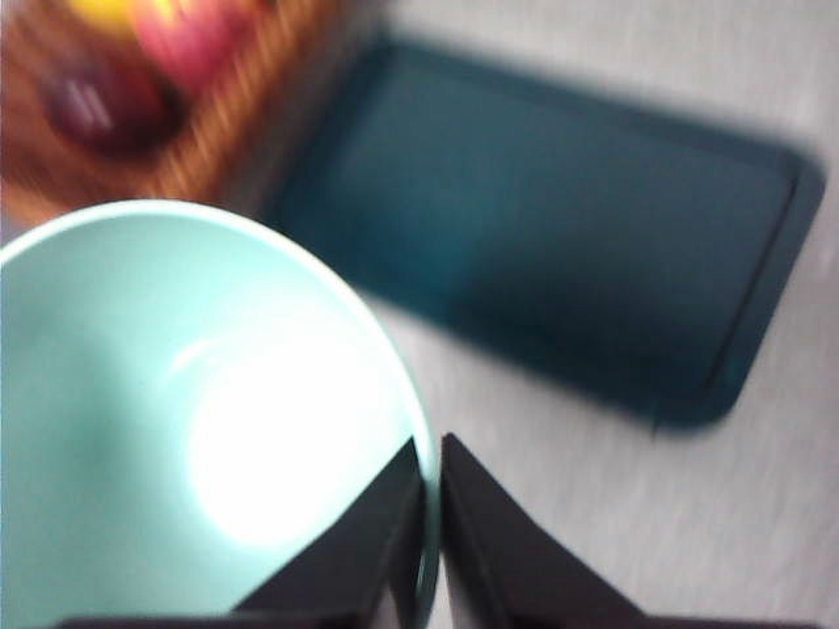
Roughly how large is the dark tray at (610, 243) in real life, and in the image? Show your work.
True size ≈ 25.5 cm
Edges: (327, 118), (774, 307)
Apparent size = √((774 − 327)² + (307 − 118)²) = 485 px
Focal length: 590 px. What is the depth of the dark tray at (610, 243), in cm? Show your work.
Depth = focal length × true size / apparent size = 590 × 25.5 / 485 = 31.0 cm
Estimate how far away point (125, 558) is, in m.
0.16
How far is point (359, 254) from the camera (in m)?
0.32
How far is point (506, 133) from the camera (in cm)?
32.1
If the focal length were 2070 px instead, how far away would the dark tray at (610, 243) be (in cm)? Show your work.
Depth = focal length × true size / apparent size = 2070 × 25.5 / 485 = 108.8 cm
